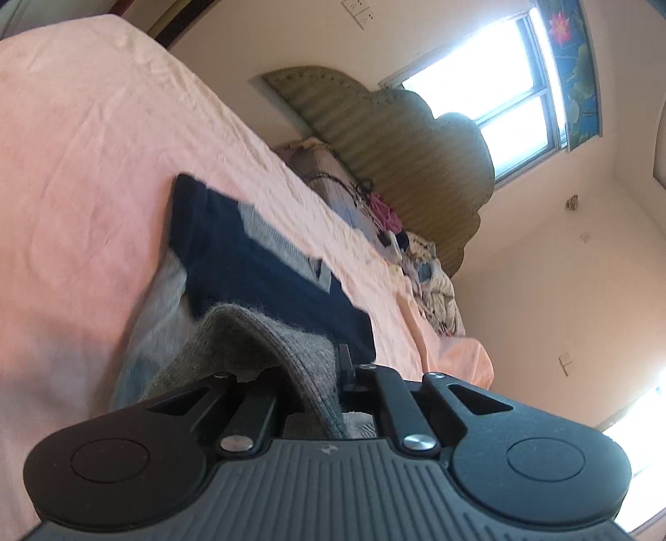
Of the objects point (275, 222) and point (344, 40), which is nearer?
point (275, 222)

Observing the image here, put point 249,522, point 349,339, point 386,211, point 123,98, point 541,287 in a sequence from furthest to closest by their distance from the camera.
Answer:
point 541,287 → point 386,211 → point 349,339 → point 123,98 → point 249,522

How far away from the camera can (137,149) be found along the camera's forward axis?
0.887 feet

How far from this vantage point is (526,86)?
1293mm

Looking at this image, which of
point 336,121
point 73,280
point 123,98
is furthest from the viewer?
point 336,121

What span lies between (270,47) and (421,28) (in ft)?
2.256

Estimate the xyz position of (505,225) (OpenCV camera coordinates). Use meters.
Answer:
(1.411, -0.402, 2.155)

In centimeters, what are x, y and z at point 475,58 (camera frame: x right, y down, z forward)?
(75.7, -111.8, 117.3)

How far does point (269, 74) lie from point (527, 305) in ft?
7.711

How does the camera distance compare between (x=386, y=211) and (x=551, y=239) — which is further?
(x=551, y=239)

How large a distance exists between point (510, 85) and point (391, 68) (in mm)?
764

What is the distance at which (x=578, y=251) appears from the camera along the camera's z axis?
6.427 feet

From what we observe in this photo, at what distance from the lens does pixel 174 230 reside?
0.258 m

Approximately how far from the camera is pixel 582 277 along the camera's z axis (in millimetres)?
1874

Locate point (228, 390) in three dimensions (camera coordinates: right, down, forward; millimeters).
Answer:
(-29, 33, 83)

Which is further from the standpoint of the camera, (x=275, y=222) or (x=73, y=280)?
(x=275, y=222)

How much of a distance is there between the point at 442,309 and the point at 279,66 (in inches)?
55.36

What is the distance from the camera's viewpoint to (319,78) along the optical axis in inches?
45.23

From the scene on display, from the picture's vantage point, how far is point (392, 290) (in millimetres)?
873

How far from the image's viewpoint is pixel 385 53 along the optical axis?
1125mm

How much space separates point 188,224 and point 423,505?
0.945ft

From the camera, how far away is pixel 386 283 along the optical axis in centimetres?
85.1

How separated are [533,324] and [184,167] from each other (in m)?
2.490
